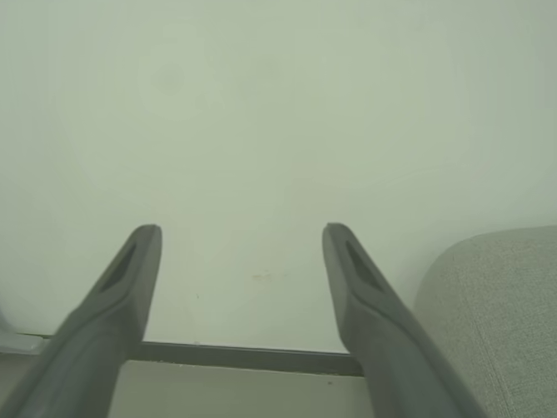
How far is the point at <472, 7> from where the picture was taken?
0.467 m or so.
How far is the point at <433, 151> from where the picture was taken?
0.544 m or so.
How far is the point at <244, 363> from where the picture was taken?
0.781 m or so.
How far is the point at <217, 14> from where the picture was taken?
0.527 m or so.
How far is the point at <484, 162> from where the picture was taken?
0.535 m or so.
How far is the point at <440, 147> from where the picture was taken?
0.540 m or so.
